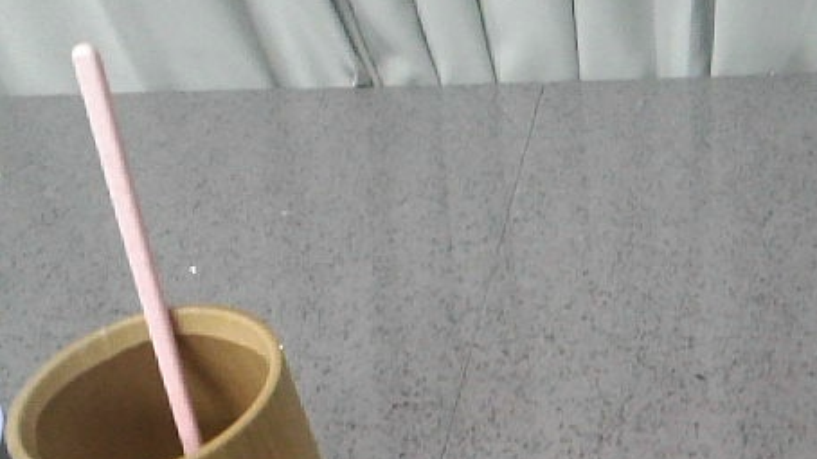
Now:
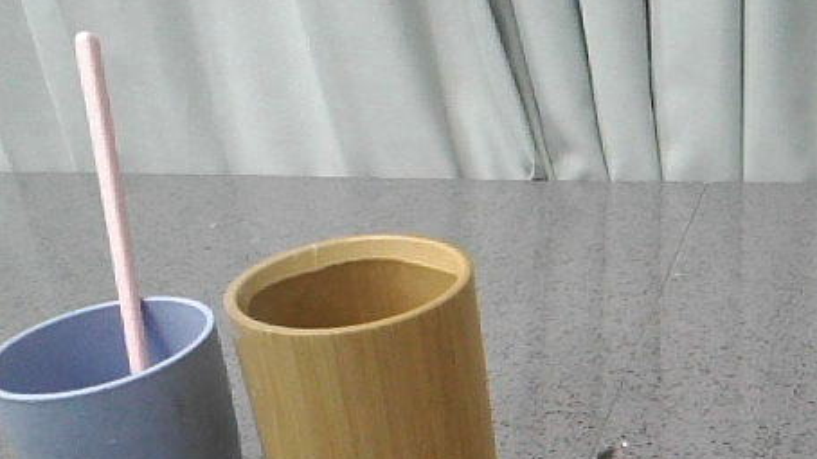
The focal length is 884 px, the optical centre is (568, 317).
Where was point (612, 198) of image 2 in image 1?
[446, 111]
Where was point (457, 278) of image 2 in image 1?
[269, 369]
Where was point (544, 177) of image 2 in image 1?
[369, 82]
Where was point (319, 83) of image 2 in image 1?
out of view
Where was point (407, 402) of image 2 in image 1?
out of view
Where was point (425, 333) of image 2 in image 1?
out of view
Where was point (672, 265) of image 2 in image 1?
[511, 200]
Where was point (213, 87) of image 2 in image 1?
out of view
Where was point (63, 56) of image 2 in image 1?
out of view
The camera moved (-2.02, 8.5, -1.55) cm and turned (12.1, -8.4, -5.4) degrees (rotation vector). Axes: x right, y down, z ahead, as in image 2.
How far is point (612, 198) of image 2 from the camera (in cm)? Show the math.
Match in image 1: (446, 111)
Lens distortion: small
Corrected for the turn = (446, 111) rotated by (-12.1, 8.4, 5.4) degrees = (589, 298)
Parallax in y = 298 - 198 = 100 px
Pixels from centre = 298 - 317 = -19 px
Depth = (focal length · move down - pixels from centre · move ahead) / parallax = (884 · 8.5 - (-19) · (-1.55)) / 100 = (7514 - 29.45) / 100 = 7484.55 / 100 = 74.8 cm
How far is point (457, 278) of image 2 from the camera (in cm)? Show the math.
Match in image 1: (269, 369)
Lens distortion: small
Corrected for the turn = (269, 369) rotated by (-12.1, 8.4, 5.4) degrees = (388, 533)
Parallax in y = 533 - 278 = 255 px
Pixels from centre = 533 - 317 = 216 px
Depth = (focal length · move down - pixels from centre · move ahead) / parallax = (884 · 8.5 - 216 · (-1.55)) / 255 = (7514 - (-334.8)) / 255 = 7848.8 / 255 = 30.8 cm
